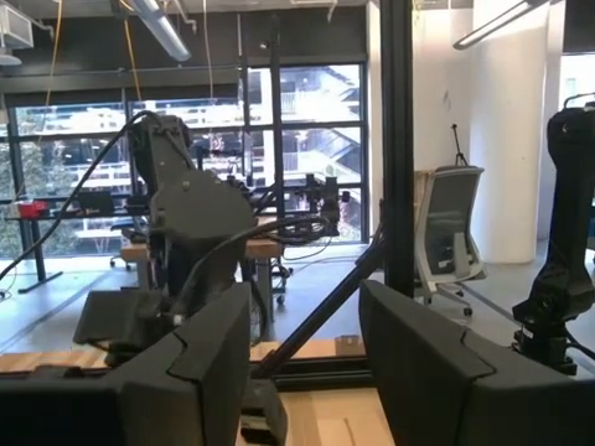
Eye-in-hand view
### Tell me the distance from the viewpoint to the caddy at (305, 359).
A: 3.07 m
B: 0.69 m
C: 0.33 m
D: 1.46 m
B

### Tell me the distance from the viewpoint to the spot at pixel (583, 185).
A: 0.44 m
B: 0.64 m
B

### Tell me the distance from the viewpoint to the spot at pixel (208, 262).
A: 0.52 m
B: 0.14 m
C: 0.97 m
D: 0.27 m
D

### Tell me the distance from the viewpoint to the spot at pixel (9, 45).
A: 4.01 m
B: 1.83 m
A

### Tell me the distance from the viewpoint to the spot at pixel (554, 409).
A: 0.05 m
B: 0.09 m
A

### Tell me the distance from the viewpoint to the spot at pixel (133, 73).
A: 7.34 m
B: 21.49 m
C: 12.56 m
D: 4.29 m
D

